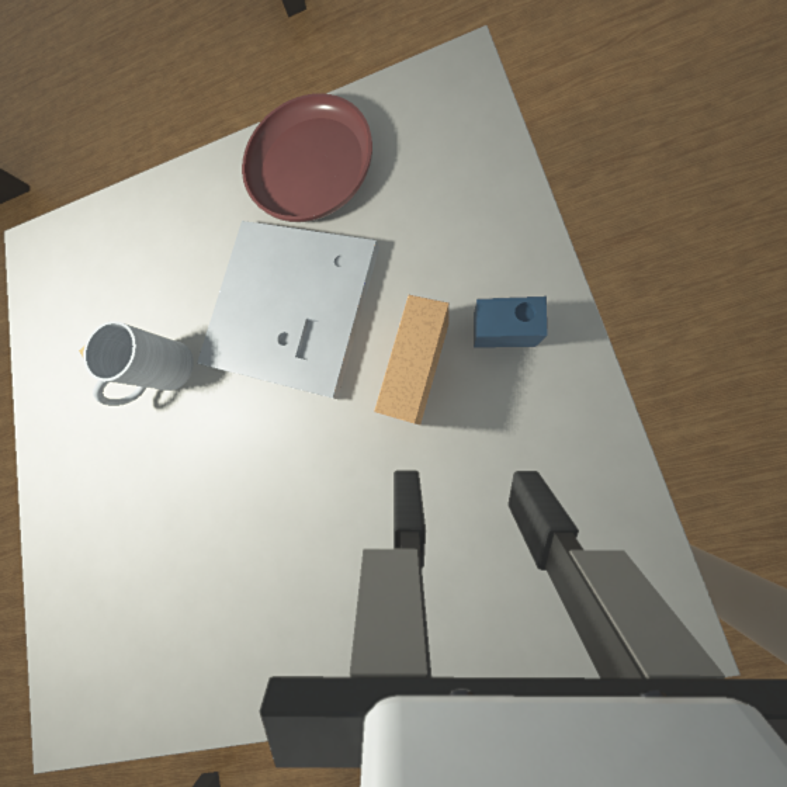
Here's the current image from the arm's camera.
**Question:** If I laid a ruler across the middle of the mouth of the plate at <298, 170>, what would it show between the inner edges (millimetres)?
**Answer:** 182

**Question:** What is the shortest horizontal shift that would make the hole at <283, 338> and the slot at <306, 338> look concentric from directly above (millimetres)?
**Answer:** 32

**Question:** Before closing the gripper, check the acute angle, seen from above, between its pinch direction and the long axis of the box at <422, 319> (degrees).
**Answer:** 74

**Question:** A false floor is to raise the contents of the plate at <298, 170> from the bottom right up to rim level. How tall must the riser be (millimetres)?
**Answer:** 19

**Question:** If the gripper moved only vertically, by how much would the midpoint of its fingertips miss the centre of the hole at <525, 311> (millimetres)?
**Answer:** 170

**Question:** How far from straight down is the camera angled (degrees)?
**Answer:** 12

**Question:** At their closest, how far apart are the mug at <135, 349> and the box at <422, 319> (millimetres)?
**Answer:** 290

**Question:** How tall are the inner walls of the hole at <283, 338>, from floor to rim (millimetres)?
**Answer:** 9

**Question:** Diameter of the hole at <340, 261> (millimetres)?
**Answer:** 17

